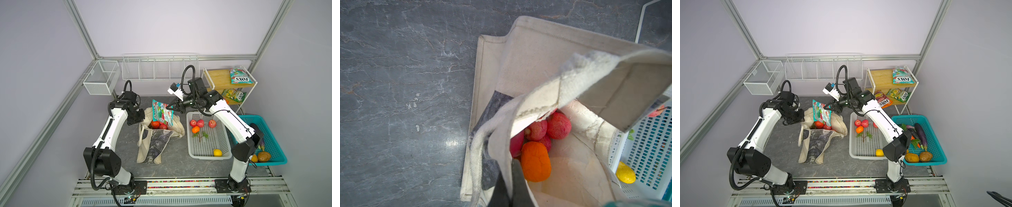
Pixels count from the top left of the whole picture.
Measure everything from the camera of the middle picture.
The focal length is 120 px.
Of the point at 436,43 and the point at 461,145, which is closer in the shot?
the point at 436,43

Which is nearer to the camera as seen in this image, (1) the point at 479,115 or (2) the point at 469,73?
(2) the point at 469,73

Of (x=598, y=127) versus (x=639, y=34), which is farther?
(x=639, y=34)

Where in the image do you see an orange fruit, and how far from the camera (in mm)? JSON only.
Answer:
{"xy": [536, 161], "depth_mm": 221}

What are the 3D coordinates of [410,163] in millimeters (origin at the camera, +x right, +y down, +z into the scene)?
(-219, 130, 261)

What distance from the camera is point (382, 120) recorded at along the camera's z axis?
0.23m

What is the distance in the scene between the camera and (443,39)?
0.780 feet

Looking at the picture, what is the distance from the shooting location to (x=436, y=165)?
0.28m

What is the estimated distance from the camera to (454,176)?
0.955ft

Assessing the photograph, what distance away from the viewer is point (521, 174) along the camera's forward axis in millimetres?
73

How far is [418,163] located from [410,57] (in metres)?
0.22

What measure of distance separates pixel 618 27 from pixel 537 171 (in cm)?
44.0

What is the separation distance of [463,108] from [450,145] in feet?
0.29

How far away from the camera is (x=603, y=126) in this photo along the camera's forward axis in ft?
0.86

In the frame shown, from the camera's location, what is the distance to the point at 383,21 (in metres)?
0.21

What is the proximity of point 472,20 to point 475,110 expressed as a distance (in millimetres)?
183

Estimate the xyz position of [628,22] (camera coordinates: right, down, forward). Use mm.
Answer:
(361, -225, 348)

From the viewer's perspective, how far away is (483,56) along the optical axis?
260 millimetres
